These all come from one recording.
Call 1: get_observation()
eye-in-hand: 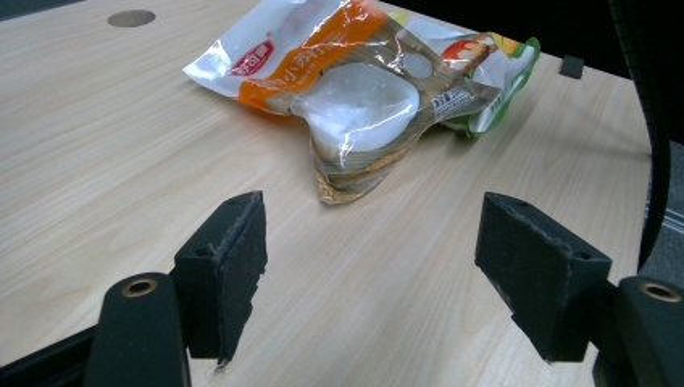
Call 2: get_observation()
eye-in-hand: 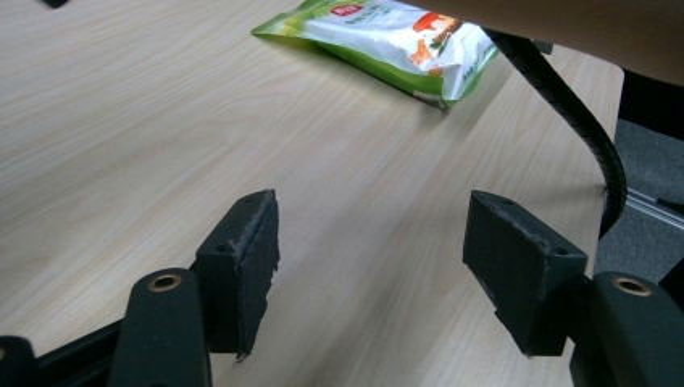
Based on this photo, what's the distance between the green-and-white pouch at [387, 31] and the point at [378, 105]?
0.060 m.

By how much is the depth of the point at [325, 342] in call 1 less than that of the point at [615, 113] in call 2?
0.133 m.

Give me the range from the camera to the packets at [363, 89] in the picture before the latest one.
0.252 m.

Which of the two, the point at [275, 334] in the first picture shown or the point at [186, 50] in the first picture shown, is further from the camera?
The point at [186, 50] in the first picture shown.

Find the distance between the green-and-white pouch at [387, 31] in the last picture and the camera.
0.277 m.

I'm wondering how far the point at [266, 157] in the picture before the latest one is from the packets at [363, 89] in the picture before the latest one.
0.085 m.

